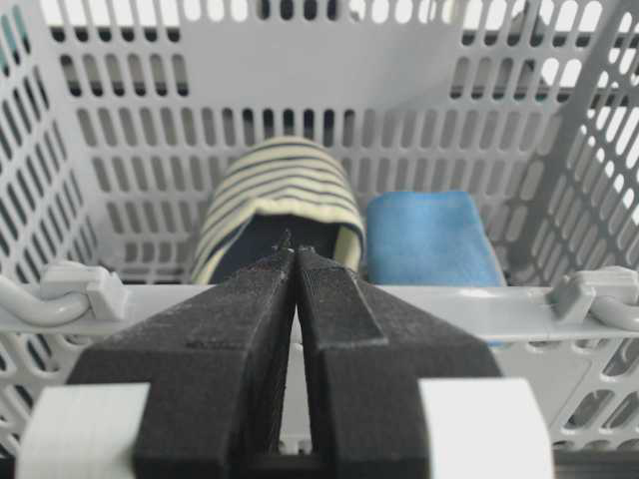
Give the 3D distance separating point (470, 204) and point (234, 92). (Unit: centimetres) Answer: 18.8cm
Estimate the distance from the camera to point (186, 257). (Unit: centimetres) Answer: 56.3cm
I'd like the distance from the camera to point (361, 70). (Unit: centimetres) Answer: 44.8cm
Give me the range from the camera to point (312, 66). (Unit: centimetres) Answer: 44.5cm
Q: distance between point (186, 257) and point (361, 70) in centimetres? Answer: 23.1cm
Give me the direct distance from point (415, 49) to point (312, 66). (Unit: centimetres) Answer: 7.3cm
How far away does point (470, 204) sit from the point where this was shot in centimetres? Answer: 45.2cm
